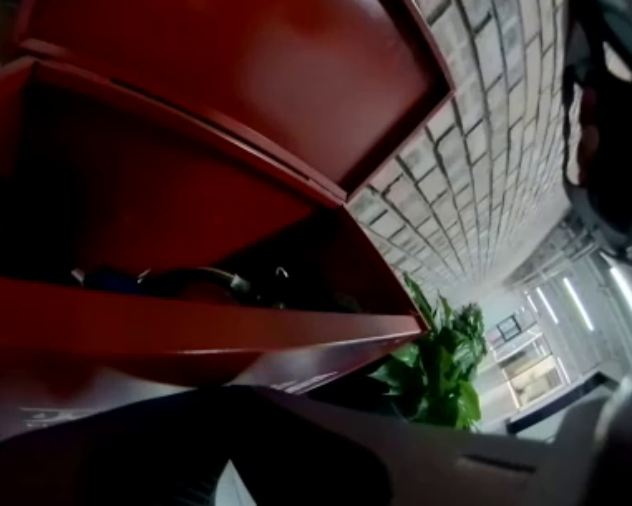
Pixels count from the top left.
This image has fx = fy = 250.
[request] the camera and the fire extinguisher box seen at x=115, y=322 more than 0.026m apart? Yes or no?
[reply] Yes
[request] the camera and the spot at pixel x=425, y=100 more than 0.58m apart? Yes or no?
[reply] No
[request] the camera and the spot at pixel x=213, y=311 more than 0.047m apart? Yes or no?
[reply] Yes
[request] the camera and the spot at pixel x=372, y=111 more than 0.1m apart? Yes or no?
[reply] Yes
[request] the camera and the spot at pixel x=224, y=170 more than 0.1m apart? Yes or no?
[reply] Yes
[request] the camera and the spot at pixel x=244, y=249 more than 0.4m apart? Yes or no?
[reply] No
